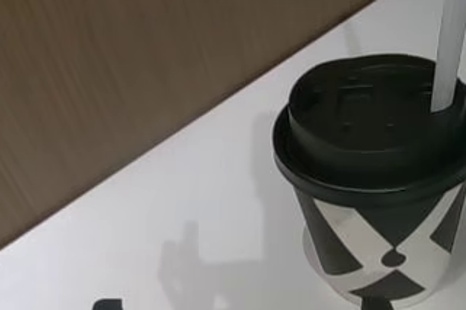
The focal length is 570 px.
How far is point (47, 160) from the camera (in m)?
0.39
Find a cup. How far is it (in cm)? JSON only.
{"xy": [378, 167], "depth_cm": 22.0}
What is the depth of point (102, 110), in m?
0.40
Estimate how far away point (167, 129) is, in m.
0.44
